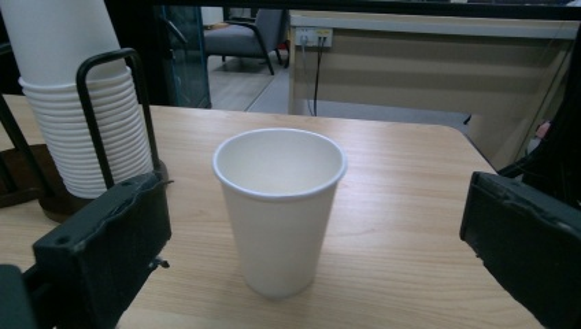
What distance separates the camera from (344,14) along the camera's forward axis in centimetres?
133.1

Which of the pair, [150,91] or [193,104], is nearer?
[150,91]

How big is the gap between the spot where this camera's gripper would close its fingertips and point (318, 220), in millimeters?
53

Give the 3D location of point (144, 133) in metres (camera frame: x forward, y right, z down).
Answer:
(0.280, -0.137, -0.029)

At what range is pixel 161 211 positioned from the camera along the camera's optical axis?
3.17 inches

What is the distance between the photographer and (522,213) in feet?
0.222

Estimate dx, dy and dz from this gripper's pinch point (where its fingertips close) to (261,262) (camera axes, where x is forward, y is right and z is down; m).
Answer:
(0.062, -0.026, 0.051)

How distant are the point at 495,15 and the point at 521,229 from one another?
1.483 meters

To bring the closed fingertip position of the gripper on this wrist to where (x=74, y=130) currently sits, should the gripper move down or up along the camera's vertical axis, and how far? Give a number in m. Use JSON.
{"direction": "up", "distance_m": 0.032}

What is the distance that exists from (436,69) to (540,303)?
5.096 feet

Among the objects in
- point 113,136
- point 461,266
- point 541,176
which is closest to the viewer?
point 461,266

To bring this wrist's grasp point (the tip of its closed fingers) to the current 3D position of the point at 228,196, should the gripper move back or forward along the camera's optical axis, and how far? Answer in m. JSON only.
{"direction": "forward", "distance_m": 0.045}

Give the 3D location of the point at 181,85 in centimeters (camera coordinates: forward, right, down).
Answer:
(166.9, -60.8, -44.1)

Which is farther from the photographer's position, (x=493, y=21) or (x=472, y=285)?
(x=493, y=21)

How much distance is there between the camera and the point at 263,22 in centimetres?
329.9

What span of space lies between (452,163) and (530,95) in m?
1.461

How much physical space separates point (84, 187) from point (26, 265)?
68 mm

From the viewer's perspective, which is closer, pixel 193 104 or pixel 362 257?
pixel 362 257

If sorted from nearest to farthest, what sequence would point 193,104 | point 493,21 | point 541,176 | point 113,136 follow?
point 113,136
point 541,176
point 493,21
point 193,104

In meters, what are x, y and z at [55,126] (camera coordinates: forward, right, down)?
(0.223, -0.177, -0.028)

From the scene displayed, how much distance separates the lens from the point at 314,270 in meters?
0.198

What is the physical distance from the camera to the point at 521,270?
0.225 feet

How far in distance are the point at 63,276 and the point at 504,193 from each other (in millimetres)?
97

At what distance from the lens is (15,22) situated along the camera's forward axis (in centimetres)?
19.3

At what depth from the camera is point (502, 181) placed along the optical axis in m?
0.079

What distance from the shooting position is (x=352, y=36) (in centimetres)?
137.7

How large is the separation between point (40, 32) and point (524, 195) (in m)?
0.270
